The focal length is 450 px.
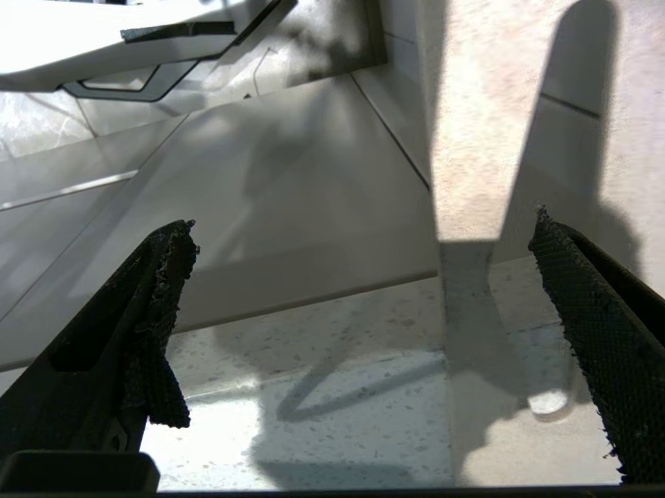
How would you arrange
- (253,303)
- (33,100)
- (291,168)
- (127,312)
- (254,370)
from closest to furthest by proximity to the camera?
(127,312), (254,370), (253,303), (291,168), (33,100)

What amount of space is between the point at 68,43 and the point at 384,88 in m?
0.47

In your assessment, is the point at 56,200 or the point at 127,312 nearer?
the point at 127,312

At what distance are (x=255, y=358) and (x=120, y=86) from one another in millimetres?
693

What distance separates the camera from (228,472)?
176mm

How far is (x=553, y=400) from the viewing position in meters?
0.17

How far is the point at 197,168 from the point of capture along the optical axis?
50.9 cm

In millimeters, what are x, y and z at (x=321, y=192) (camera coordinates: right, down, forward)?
(-10, -46, 368)

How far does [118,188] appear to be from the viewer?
1.674ft

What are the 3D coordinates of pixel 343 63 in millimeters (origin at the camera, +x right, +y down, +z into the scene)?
(20, -378, 910)

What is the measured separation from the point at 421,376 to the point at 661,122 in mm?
104

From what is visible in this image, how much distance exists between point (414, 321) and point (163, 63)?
0.68m

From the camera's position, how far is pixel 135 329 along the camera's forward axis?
85mm

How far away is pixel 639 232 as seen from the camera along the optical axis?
0.13 metres

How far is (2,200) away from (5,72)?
22.5cm

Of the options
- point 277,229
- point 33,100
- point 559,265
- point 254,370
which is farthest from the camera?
point 33,100

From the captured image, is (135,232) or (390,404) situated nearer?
(390,404)

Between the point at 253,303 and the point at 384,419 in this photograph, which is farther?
the point at 253,303

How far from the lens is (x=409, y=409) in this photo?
167mm

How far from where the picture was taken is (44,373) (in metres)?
0.07

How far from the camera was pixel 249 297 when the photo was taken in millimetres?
252

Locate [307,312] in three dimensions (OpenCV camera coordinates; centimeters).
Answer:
(-1.1, 2.6, 18.5)

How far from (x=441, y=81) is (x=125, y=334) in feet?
0.29
